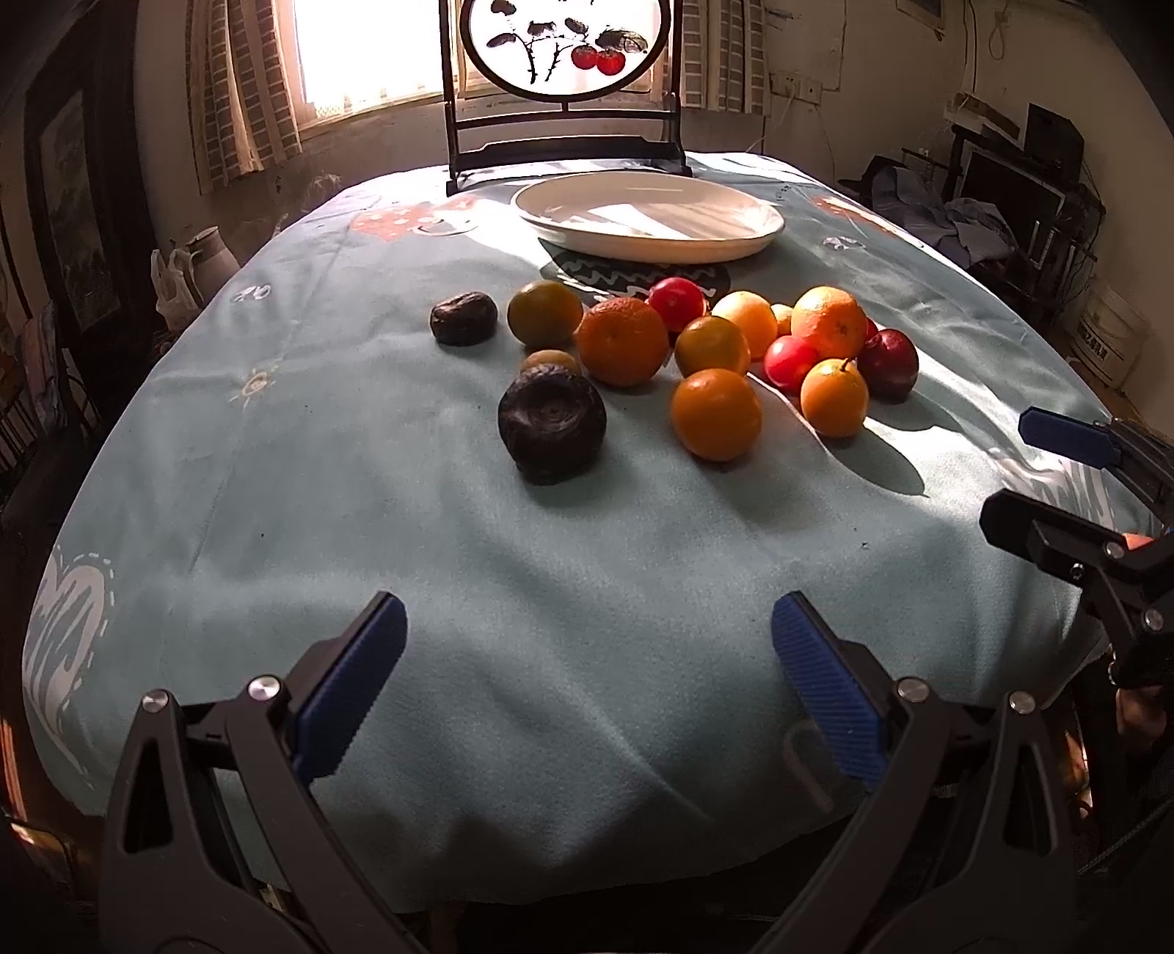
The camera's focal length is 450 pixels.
Query: Quick one: is the dark wrinkled fruit near (552, 419) farther from the lens than the white plate near (617, 213), or closer?
A) closer B) farther
Result: A) closer
Query: To drag the white plate near (617, 213) across to the dark wrinkled fruit near (552, 419), does it go up or down in the image?
A) down B) up
Result: A) down
Query: With respect to the small orange fruit near (711, 343), where is the white plate near (617, 213) in depth from the camera: farther or closer?
A) closer B) farther
Result: B) farther
Query: Does the dark wrinkled fruit near (552, 419) span less than 6 cm in width?
A) No B) Yes
Result: B) Yes
